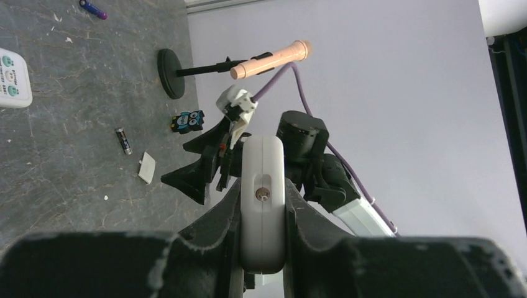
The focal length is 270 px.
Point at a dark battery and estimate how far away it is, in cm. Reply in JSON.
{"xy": [119, 130], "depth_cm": 39.5}
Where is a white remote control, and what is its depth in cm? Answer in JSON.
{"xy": [15, 88], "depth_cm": 22.8}
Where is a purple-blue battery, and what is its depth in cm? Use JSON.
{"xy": [101, 15], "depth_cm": 38.8}
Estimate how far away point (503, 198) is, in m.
0.817
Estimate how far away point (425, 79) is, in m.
0.847
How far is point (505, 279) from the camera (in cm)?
3.2
